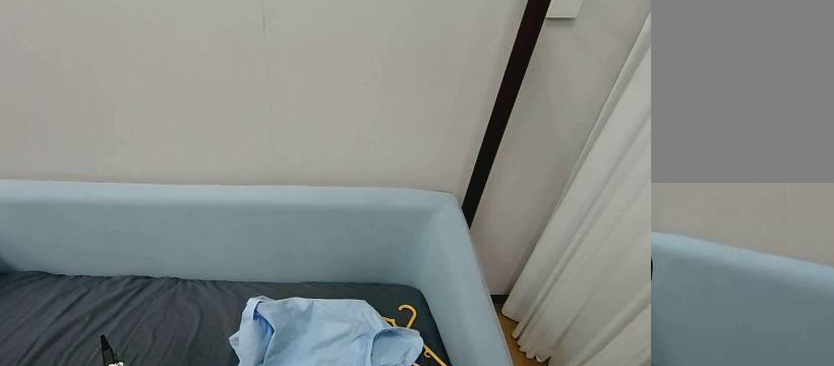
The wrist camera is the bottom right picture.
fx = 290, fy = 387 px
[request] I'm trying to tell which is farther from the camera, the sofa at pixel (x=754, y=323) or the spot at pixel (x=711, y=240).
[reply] I think the spot at pixel (x=711, y=240).
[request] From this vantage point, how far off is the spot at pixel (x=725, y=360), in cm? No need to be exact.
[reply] Approximately 92 cm.
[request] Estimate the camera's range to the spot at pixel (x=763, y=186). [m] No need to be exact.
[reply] Looks like 0.93 m.
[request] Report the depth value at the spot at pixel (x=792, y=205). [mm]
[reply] It's about 882 mm away.
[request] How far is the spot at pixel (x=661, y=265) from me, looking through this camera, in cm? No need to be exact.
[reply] About 107 cm.
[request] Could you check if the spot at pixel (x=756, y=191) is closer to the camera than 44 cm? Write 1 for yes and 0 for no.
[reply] 0
